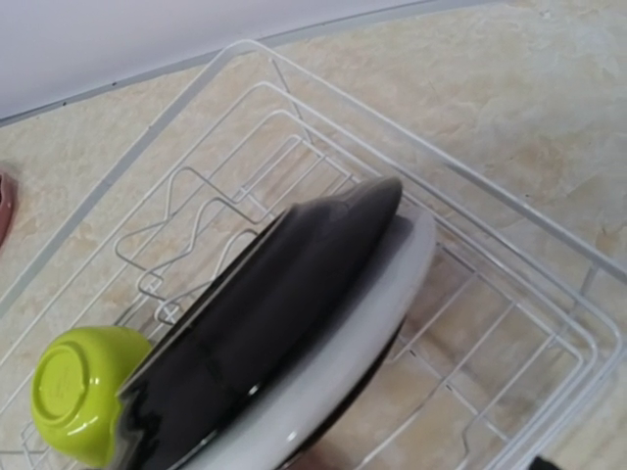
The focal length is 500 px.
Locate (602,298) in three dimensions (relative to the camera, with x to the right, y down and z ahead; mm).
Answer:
(180, 38, 278)

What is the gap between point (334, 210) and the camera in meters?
0.21

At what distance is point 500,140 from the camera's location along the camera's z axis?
0.35 meters

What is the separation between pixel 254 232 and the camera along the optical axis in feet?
1.33

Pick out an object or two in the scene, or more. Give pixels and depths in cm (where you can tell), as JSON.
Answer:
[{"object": "rack", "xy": [251, 43]}, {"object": "lime-green bowl", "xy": [73, 392], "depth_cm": 31.9}, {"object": "white plate", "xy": [367, 328], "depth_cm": 15.7}, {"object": "black plate", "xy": [284, 304], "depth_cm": 16.8}]

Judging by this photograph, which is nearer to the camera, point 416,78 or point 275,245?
point 275,245

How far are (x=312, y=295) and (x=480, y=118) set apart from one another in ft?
0.86

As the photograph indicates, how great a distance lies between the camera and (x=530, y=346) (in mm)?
285

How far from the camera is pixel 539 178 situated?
32.6 centimetres

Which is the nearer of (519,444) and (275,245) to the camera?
(275,245)

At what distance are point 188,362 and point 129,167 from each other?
397 millimetres

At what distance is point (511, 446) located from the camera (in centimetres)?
26.3

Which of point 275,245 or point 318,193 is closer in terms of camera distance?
point 275,245

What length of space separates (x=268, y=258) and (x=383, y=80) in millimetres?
282

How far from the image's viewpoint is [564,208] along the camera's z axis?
1.019ft

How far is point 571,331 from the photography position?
27.9 cm

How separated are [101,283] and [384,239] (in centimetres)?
35.8

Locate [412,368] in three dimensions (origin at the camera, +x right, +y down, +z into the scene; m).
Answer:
(0.067, 0.085, 0.310)
